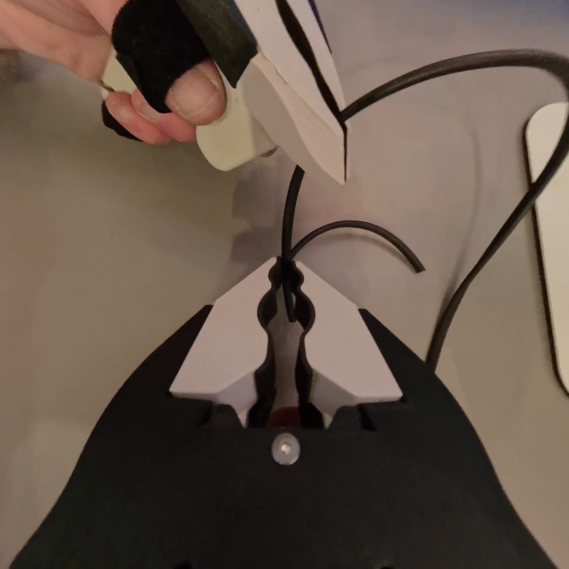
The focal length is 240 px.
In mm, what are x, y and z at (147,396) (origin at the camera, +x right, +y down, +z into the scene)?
(-36, 30, 63)

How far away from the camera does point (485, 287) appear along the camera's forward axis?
0.558 feet

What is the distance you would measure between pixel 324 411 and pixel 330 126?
0.336ft

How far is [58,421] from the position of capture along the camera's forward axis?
0.496 ft

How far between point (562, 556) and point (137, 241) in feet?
1.11

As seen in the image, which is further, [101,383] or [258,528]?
[101,383]

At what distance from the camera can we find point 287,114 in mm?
84

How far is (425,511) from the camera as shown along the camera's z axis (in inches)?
1.64

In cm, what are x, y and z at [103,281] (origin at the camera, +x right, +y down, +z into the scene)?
(-12.4, -0.2, 16.4)

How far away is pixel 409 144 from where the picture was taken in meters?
0.18

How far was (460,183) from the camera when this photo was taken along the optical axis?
18.0 centimetres

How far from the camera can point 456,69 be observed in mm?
97

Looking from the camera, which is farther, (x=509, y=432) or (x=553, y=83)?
(x=553, y=83)

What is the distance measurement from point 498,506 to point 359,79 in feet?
0.82

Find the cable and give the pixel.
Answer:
[289,209]

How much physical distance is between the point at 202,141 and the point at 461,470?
5.72 inches

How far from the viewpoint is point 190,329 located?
84mm

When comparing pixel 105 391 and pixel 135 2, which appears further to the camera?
pixel 105 391
